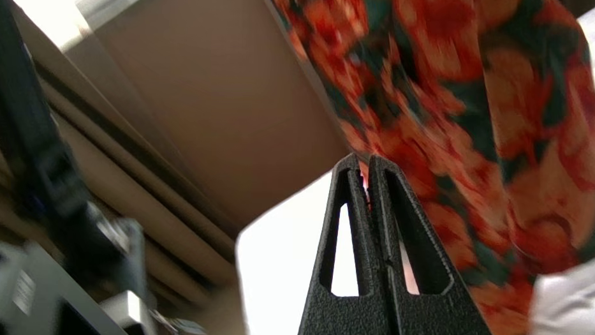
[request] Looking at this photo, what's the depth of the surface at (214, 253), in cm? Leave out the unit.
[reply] 178.6
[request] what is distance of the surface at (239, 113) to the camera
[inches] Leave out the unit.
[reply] 65.6
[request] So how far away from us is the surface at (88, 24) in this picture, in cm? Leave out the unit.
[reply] 138.8
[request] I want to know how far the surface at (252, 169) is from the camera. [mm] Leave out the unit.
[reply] 1789
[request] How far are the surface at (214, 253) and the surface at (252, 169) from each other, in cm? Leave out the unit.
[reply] 39.2
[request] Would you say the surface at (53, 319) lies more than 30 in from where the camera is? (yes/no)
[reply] No
